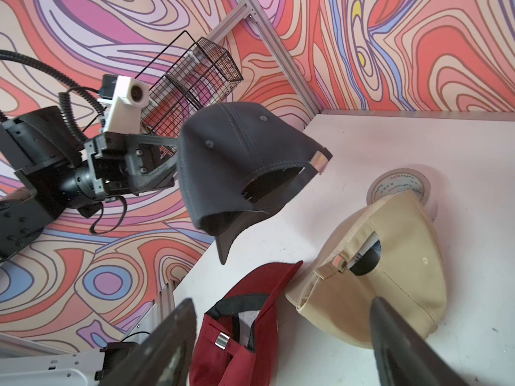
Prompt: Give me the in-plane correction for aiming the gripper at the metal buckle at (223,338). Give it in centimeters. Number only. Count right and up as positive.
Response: -10.7, -32.1

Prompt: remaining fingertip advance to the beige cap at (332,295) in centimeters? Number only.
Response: 13.7

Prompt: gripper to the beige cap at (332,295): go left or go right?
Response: right

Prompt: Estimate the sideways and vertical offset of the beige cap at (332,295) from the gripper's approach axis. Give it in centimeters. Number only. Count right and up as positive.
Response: 5.7, -16.6

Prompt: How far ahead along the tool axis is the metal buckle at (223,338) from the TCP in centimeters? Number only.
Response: 17.8

